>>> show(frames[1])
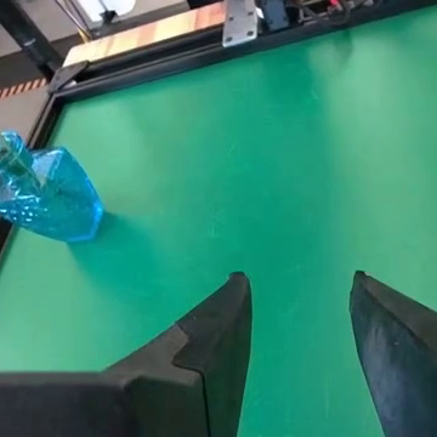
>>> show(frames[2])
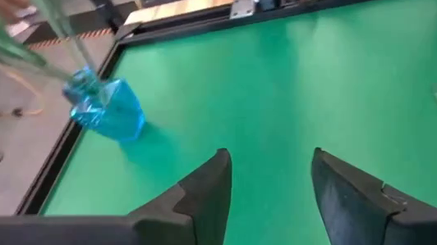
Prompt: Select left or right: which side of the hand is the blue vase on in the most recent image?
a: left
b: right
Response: a: left

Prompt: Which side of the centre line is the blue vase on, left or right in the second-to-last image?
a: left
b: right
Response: a: left

